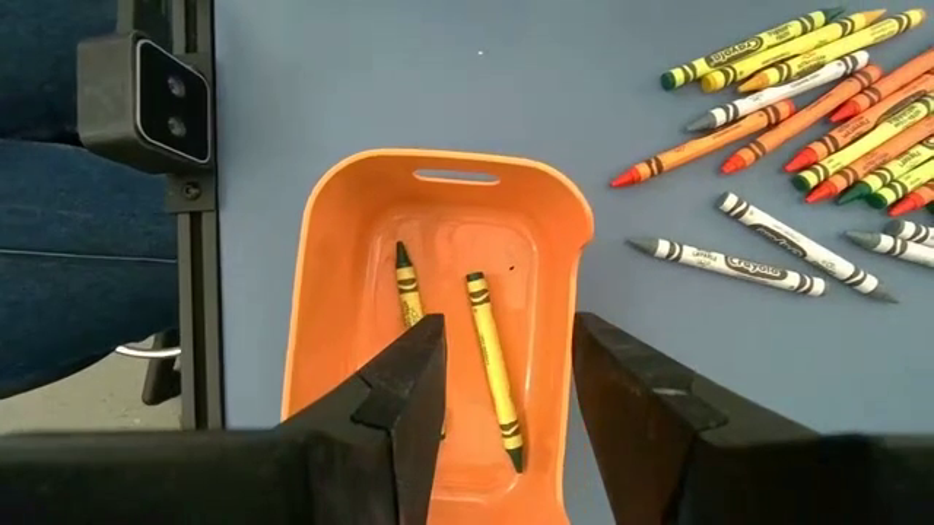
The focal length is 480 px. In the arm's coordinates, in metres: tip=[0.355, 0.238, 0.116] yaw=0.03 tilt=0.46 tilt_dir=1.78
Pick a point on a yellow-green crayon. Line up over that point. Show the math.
Yellow-green crayon: pixel (477, 290)
Where the gripper would land: (512, 323)
Error right in the picture ≈ -0.016 m
Error up in the picture ≈ 0.014 m
Picture right, in the arm's axes = (cos(yaw), sin(yaw)) = (cos(0.03), sin(0.03)) = (1.000, 0.030)
Picture up, in the arm's axes = (-sin(yaw), cos(yaw)) = (-0.030, 1.000)
Move = error right × picture right + error up × picture up = -0.016 × (1.000, 0.030) + 0.014 × (-0.030, 1.000) = (-0.016, 0.014) m
Target = tip + move = (0.355, 0.238) + (-0.016, 0.014) = (0.339, 0.252) m
Distance to move = √((-0.016)² + 0.014²) = 0.021 m
Already lined up (within 0.02 m)? 0.021 ≥ 0.02, so no
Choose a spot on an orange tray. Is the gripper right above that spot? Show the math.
Orange tray: pixel (504, 226)
Where the gripper would land: (512, 323)
Error right in the picture ≈ -0.004 m
Error up in the picture ≈ 0.045 m
Picture right, in the arm's axes = (cos(yaw), sin(yaw)) = (cos(0.03), sin(0.03)) = (1.000, 0.030)
Picture up, in the arm's axes = (-sin(yaw), cos(yaw)) = (-0.030, 1.000)
Move = error right × picture right + error up × picture up = -0.004 × (1.000, 0.030) + 0.045 × (-0.030, 1.000) = (-0.005, 0.045) m
Target = tip + move = (0.355, 0.238) + (-0.005, 0.045) = (0.350, 0.283) m
Distance to move = √((-0.005)² + 0.045²) = 0.045 m
Lined up (within 0.02 m)? 0.045 ≥ 0.02, so no
